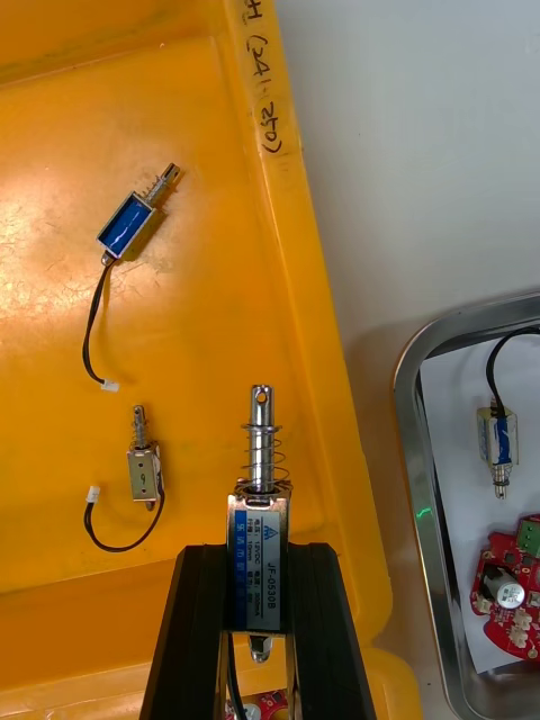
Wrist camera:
The spot at pixel (x=82, y=281) sits 9 inches from the camera.
Measured from the camera, the spot at pixel (x=242, y=685) is 8 inches away.
Looking through the camera, the spot at pixel (x=317, y=125) is about 9 inches away.
The spot at pixel (x=492, y=217) lies at roughly 9 inches from the camera.
